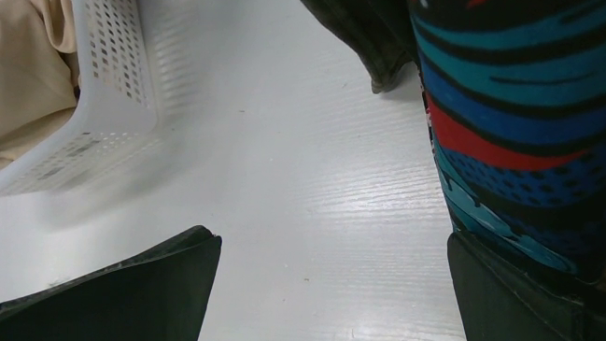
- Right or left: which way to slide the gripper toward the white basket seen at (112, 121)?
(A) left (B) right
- A
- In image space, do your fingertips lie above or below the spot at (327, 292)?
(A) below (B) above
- B
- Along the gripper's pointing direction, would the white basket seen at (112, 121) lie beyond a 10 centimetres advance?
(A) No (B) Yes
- B
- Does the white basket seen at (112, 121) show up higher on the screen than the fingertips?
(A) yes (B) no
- A
